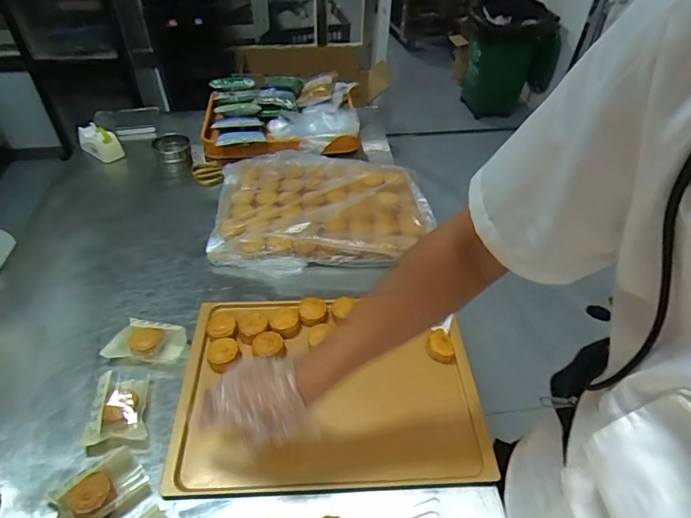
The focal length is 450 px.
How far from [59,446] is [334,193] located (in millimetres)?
639

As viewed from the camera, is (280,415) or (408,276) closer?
(408,276)

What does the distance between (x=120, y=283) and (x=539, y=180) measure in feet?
2.414

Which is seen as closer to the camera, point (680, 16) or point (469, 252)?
point (680, 16)

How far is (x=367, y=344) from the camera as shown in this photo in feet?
1.575

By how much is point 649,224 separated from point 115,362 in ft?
2.319

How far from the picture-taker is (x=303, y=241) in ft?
2.805

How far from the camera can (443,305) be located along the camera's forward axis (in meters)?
0.461

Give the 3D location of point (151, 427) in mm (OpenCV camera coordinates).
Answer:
(-271, 235, 631)

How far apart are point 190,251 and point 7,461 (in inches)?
16.77

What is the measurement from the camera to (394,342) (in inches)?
19.08

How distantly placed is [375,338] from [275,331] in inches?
11.26

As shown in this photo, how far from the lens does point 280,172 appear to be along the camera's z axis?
3.324 feet

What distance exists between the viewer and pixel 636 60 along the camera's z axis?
0.210m

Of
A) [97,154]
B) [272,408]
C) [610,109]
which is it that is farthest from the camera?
[97,154]

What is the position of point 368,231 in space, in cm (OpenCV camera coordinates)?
(4.5, -5.3, 88.0)

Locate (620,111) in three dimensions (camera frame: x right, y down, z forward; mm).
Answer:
(135, -72, 222)

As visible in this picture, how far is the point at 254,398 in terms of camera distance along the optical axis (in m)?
0.507

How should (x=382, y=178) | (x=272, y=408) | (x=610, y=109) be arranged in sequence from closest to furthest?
1. (x=610, y=109)
2. (x=272, y=408)
3. (x=382, y=178)

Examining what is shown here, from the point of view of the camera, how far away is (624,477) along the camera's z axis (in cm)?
28.7

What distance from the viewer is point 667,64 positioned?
0.644 feet

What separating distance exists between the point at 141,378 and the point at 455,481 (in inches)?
18.77

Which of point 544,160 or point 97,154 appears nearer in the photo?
point 544,160
